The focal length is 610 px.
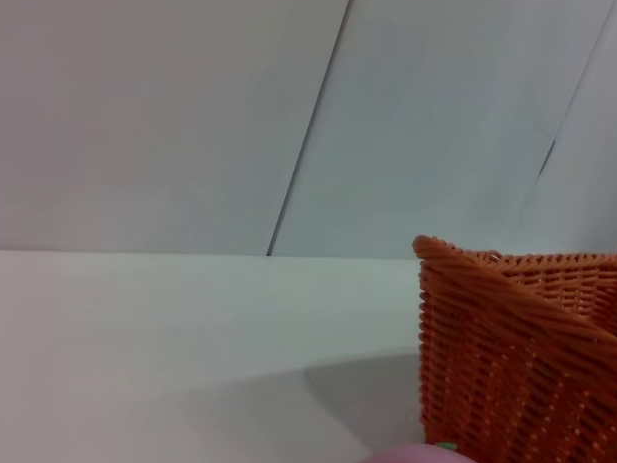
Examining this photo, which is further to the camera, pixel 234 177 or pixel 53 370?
pixel 234 177

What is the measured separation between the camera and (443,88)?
624 mm

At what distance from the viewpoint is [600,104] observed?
787mm

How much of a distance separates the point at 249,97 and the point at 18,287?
0.231m

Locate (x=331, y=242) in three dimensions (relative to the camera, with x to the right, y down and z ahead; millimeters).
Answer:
(25, 12, 650)

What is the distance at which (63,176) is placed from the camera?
17.98 inches

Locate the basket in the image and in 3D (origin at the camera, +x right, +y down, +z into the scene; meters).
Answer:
(519,364), at (0.110, 0.070, 0.321)

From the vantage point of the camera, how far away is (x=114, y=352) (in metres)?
0.389

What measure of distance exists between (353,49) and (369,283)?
24.2 cm

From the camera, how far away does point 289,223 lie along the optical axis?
1.981 ft

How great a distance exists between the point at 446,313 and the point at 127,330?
213 mm

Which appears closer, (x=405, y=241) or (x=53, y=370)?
(x=53, y=370)

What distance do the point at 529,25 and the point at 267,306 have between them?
40.7cm

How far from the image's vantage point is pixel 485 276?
33.2 cm

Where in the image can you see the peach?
[419, 461]

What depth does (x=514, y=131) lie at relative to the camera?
2.359 feet

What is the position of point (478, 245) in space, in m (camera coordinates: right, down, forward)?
(0.220, 0.018, 0.794)

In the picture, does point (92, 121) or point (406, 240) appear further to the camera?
point (406, 240)

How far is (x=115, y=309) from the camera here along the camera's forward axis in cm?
43.7
